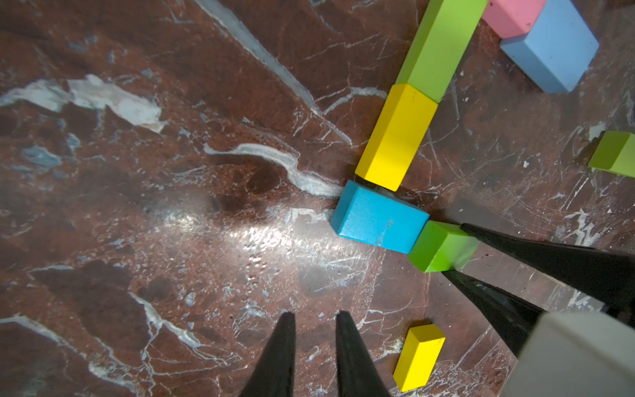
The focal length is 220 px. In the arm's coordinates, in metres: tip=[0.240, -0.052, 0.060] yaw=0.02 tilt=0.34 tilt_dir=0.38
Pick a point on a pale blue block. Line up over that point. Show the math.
Pale blue block: pixel (373, 218)
Going straight down, the gripper lands at: (291, 254)
Gap right in the image ≈ 0.047 m
Gap up in the image ≈ 0.023 m
Image right, in the arm's axes = (cos(yaw), sin(yaw)) = (cos(0.02), sin(0.02)) = (1.000, 0.020)
Image up, in the arm's axes = (-sin(yaw), cos(yaw)) = (-0.020, 1.000)
Move = gap right × image right + gap up × image up = 0.047 × (1.000, 0.020) + 0.023 × (-0.020, 1.000) = (0.047, 0.024) m
Target = tip + move = (0.240, -0.052) + (0.047, 0.024) = (0.287, -0.028) m
Distance to move = √(0.047² + 0.024²) = 0.053 m
Lined up before the move (within 0.02 m)? 0.053 ≥ 0.02, so no
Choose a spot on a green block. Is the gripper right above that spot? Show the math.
Green block: pixel (450, 17)
Going straight down, the gripper lands at: (291, 254)
Gap right in the image ≈ 0.081 m
Gap up in the image ≈ 0.119 m
Image right, in the arm's axes = (cos(yaw), sin(yaw)) = (cos(0.02), sin(0.02)) = (1.000, 0.020)
Image up, in the arm's axes = (-sin(yaw), cos(yaw)) = (-0.020, 1.000)
Move = gap right × image right + gap up × image up = 0.081 × (1.000, 0.020) + 0.119 × (-0.020, 1.000) = (0.079, 0.121) m
Target = tip + move = (0.240, -0.052) + (0.079, 0.121) = (0.319, 0.069) m
Distance to move = √(0.079² + 0.121²) = 0.145 m
Lined up (within 0.02 m)? 0.145 ≥ 0.02, so no
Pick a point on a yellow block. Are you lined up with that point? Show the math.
Yellow block: pixel (408, 109)
Going straight down, the gripper lands at: (291, 254)
Gap right in the image ≈ 0.065 m
Gap up in the image ≈ 0.080 m
Image right, in the arm's axes = (cos(yaw), sin(yaw)) = (cos(0.02), sin(0.02)) = (1.000, 0.020)
Image up, in the arm's axes = (-sin(yaw), cos(yaw)) = (-0.020, 1.000)
Move = gap right × image right + gap up × image up = 0.065 × (1.000, 0.020) + 0.080 × (-0.020, 1.000) = (0.063, 0.081) m
Target = tip + move = (0.240, -0.052) + (0.063, 0.081) = (0.303, 0.029) m
Distance to move = √(0.063² + 0.081²) = 0.103 m
Lined up (within 0.02 m)? 0.103 ≥ 0.02, so no
